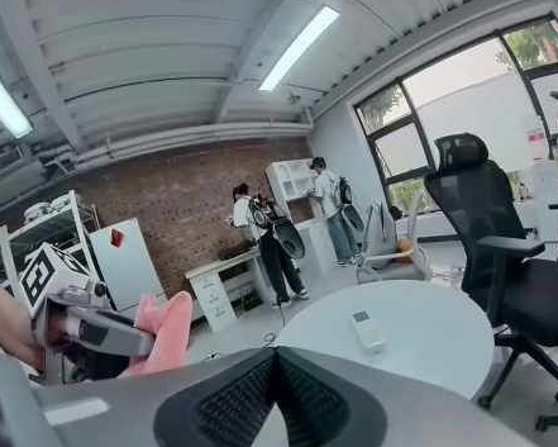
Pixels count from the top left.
From the camera, how far is the small remote @ (368,329)? Answer in m.
=> 0.34 metres
Can you estimate how far the surface at (276,302) is from the surface at (223,143)? Answer in m.
=> 2.55 metres
Checking: how far is the surface at (257,190) from my camera right now? Answer in m.
=> 3.14 metres
Tell me whether the surface at (165,117) is closer to the camera than the surface at (223,143). Yes or no?
=> Yes
What is the direct line distance between the small remote @ (368,329) and the surface at (266,302)? Answer in m.
=> 2.29 metres
If you measured straight from the surface at (257,190) to the surface at (165,117) with a ruler, what would you get? Answer in m.
=> 1.76 metres
Give me the range from the camera to the surface at (266,302). Answer in m.
=> 2.43 metres
Give me the depth of the surface at (276,302). Answer in m.
=> 2.26 metres
